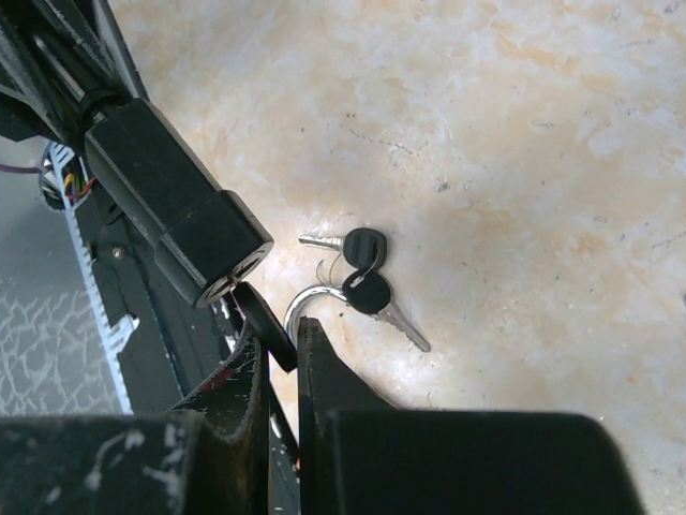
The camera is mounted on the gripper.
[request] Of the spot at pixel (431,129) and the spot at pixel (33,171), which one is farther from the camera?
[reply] The spot at pixel (33,171)
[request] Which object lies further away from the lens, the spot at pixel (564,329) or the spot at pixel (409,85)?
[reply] The spot at pixel (409,85)
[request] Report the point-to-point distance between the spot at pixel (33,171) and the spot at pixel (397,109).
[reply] Around 387 mm
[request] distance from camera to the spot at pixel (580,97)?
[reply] Around 264 mm
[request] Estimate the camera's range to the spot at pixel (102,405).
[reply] Around 368 mm
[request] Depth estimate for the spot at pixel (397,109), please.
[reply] Around 308 mm
